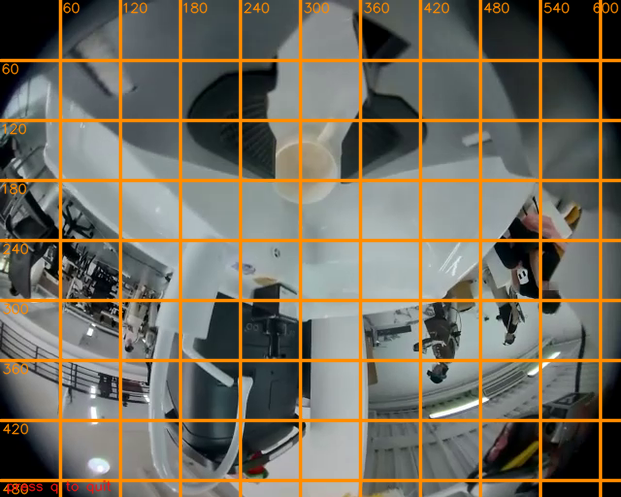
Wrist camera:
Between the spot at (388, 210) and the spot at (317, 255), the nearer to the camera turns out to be the spot at (388, 210).
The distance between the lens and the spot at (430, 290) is 0.343m.
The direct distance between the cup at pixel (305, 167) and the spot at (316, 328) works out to 0.676m.
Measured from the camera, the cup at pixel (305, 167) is 0.236m away.
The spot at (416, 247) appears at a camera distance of 0.260m.
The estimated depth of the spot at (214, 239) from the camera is 0.170m.
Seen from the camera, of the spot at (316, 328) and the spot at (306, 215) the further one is the spot at (316, 328).
